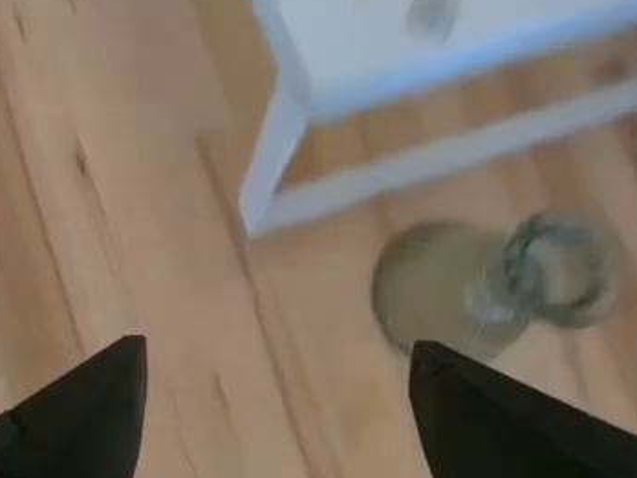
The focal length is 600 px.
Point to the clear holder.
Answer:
(498, 284)

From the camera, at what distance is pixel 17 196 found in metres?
0.248

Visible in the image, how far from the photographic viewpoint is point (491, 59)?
14.0 cm

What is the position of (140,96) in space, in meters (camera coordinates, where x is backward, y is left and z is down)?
(-0.269, 0.083, -0.066)

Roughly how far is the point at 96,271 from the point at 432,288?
15.2 cm

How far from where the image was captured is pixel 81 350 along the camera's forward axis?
24.2 cm

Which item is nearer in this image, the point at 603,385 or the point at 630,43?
the point at 603,385

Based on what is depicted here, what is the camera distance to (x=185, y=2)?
0.282 m

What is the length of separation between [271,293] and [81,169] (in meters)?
0.102

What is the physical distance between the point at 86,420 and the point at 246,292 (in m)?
0.195

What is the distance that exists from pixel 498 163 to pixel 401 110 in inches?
2.07

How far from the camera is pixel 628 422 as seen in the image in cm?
29.2

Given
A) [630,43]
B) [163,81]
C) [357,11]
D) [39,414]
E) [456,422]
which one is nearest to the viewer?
[39,414]

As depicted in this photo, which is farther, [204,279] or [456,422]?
[204,279]

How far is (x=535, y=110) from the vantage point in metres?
0.310

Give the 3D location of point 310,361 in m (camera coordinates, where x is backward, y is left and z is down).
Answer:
(-0.264, 0.004, 0.054)

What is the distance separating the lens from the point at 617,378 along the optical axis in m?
0.295

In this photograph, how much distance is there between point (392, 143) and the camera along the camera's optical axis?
0.957 feet
